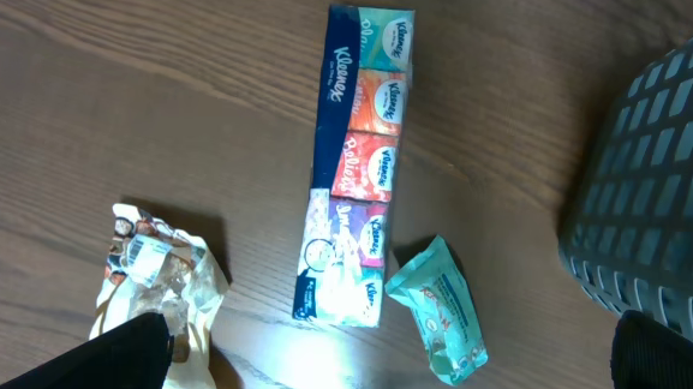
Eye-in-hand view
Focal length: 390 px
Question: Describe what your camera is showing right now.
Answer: A wooden surface holds a long wrapped strip of Kleenex packs, a small teal packet, a crumpled whitish plastic package and part of a plastic basket, with dark gripper tips at the lower edges.

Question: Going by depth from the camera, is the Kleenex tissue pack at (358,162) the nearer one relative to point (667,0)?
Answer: Yes

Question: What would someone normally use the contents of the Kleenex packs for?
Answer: Tissues are normally used for wiping the nose or face.

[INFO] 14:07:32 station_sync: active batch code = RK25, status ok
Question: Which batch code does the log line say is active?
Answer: RK25

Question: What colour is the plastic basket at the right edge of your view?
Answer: The basket is dark grey.

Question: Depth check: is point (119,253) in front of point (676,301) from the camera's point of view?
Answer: No

